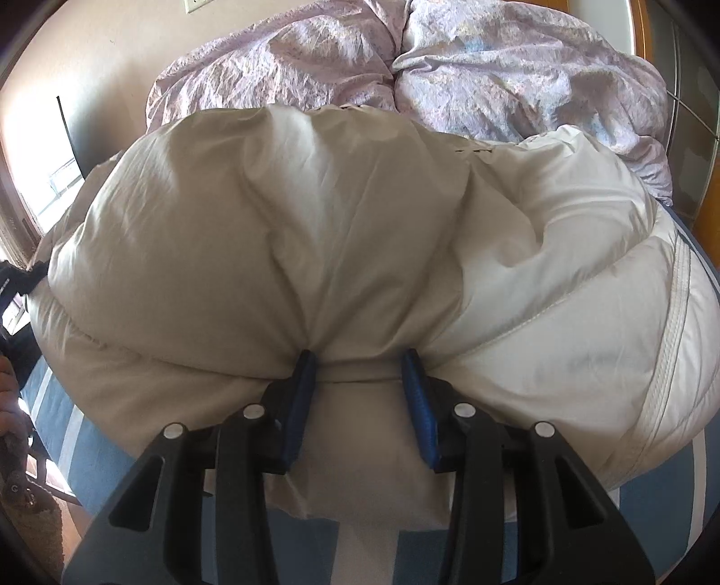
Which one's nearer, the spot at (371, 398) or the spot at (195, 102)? spot at (371, 398)
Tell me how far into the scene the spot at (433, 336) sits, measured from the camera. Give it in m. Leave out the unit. 0.108
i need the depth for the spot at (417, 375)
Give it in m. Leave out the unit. 0.094
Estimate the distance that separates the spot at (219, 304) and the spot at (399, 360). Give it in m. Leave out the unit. 0.075
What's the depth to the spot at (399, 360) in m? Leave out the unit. 0.109
